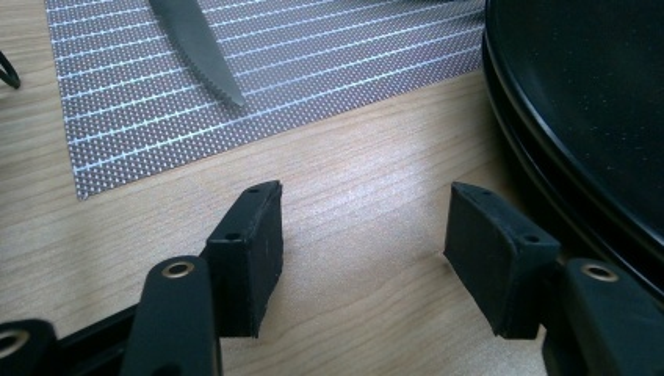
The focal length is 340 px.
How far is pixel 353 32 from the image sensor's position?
6.66 inches

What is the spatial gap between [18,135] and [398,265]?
0.470ft

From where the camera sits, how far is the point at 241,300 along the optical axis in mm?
68

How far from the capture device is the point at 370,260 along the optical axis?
109 millimetres

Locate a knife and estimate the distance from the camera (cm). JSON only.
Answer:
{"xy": [194, 47], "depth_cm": 15.0}

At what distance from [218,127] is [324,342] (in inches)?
3.41

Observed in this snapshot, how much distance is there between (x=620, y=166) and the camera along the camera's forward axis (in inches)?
4.30

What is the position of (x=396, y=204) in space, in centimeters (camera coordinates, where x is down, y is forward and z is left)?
(0.5, 12.1, -2.3)

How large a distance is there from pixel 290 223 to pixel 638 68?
0.15 metres

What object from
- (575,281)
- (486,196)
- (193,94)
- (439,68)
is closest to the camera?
(575,281)

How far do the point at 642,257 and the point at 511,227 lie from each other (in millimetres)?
42

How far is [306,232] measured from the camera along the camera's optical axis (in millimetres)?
112

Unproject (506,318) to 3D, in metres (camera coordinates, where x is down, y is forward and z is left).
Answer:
(0.027, 0.069, -0.036)

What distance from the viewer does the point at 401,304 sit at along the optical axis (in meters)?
0.10

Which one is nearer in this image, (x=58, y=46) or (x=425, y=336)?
(x=425, y=336)

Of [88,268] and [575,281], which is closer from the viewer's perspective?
[575,281]

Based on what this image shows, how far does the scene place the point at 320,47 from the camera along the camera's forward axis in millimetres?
160

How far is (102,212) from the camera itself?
110mm
